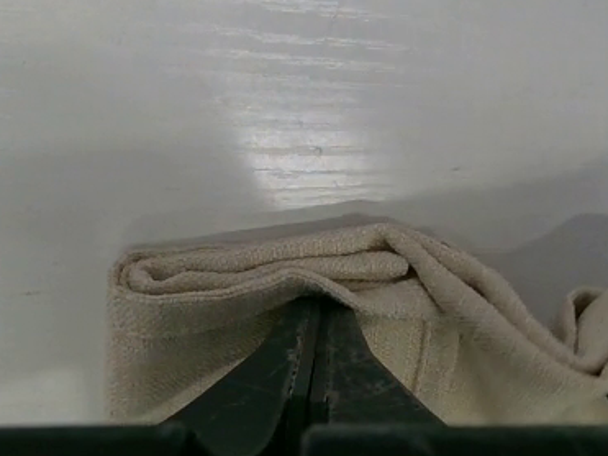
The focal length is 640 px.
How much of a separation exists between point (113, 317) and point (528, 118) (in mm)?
104

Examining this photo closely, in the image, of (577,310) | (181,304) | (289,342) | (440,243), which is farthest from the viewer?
(577,310)

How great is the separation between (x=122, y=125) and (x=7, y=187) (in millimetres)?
24

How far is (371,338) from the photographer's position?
155mm

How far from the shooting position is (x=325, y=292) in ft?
0.464

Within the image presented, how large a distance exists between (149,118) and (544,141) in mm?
94

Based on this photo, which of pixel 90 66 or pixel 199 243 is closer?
pixel 90 66

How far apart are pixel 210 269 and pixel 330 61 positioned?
5.0 centimetres

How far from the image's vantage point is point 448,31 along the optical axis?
0.439 feet

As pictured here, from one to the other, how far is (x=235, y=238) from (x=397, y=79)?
0.159ft

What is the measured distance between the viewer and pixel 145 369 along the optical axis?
14.2cm

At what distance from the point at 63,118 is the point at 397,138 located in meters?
0.068

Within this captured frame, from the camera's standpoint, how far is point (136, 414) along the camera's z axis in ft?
0.485

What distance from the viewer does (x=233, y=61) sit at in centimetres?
12.3

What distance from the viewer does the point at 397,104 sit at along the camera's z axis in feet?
0.452

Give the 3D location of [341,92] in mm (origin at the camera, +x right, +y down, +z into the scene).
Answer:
(8, -28, 133)

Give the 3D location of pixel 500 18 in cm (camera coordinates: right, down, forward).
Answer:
(4.2, -4.5, 13.6)

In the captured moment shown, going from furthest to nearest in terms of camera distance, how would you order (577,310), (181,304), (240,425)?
1. (577,310)
2. (181,304)
3. (240,425)

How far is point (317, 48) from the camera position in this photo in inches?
5.00

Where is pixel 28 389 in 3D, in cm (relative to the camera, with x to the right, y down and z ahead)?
(-5.9, 3.5, 14.2)

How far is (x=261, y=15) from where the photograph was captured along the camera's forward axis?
0.396 feet

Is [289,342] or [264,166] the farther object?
[264,166]

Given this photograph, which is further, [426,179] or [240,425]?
[426,179]
